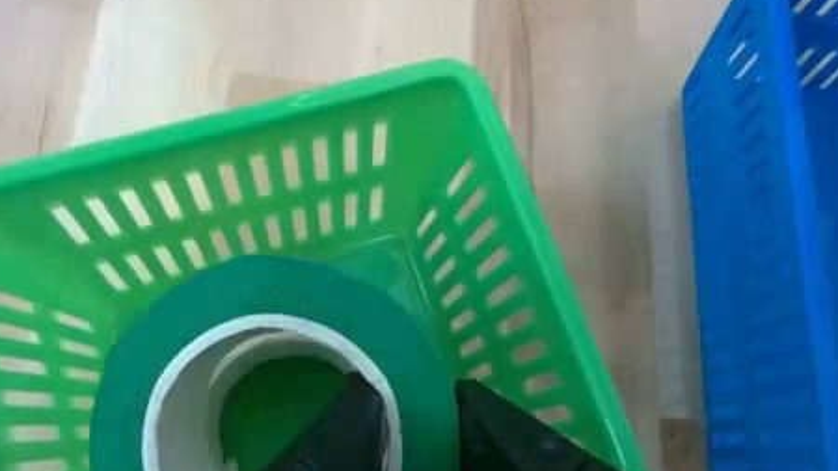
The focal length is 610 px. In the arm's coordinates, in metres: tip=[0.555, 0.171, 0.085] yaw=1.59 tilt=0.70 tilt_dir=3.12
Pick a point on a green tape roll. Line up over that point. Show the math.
Green tape roll: pixel (259, 309)
Spot straight below the gripper: (418, 403)
Offset right in the picture ≈ -0.028 m
Offset up in the picture ≈ 0.013 m
Picture right, in the arm's axes = (cos(yaw), sin(yaw)) = (cos(1.59), sin(1.59)) = (-0.019, 1.000)
Picture up, in the arm's axes = (-sin(yaw), cos(yaw)) = (-1.000, -0.019)
Move = offset right × picture right + offset up × picture up = -0.028 × (-0.019, 1.000) + 0.013 × (-1.000, -0.019) = (-0.012, -0.028) m
Target = tip + move = (0.555, 0.171) + (-0.012, -0.028) = (0.543, 0.143) m
Distance to move = √((-0.012)² + (-0.028)²) = 0.030 m
Lined up before the move (within 0.02 m)? 0.030 ≥ 0.02, so no
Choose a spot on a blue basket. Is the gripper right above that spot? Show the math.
Blue basket: pixel (818, 88)
Spot straight below the gripper: (418, 403)
Offset right in the picture ≈ 0.137 m
Offset up in the picture ≈ 0.108 m
Picture right, in the arm's axes = (cos(yaw), sin(yaw)) = (cos(1.59), sin(1.59)) = (-0.019, 1.000)
Picture up, in the arm's axes = (-sin(yaw), cos(yaw)) = (-1.000, -0.019)
Move = offset right × picture right + offset up × picture up = 0.137 × (-0.019, 1.000) + 0.108 × (-1.000, -0.019) = (-0.111, 0.135) m
Target = tip + move = (0.555, 0.171) + (-0.111, 0.135) = (0.444, 0.306) m
Distance to move = √((-0.111)² + 0.135²) = 0.175 m
Lined up (within 0.02 m)? 0.175 ≥ 0.02, so no
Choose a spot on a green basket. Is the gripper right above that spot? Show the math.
Green basket: pixel (354, 174)
Spot straight below the gripper: (418, 403)
Offset right in the picture ≈ -0.012 m
Offset up in the picture ≈ 0.054 m
Picture right, in the arm's axes = (cos(yaw), sin(yaw)) = (cos(1.59), sin(1.59)) = (-0.019, 1.000)
Picture up, in the arm's axes = (-sin(yaw), cos(yaw)) = (-1.000, -0.019)
Move = offset right × picture right + offset up × picture up = -0.012 × (-0.019, 1.000) + 0.054 × (-1.000, -0.019) = (-0.054, -0.013) m
Target = tip + move = (0.555, 0.171) + (-0.054, -0.013) = (0.501, 0.158) m
Distance to move = √((-0.054)² + (-0.013)²) = 0.056 m
Lined up (within 0.02 m)? 0.056 ≥ 0.02, so no
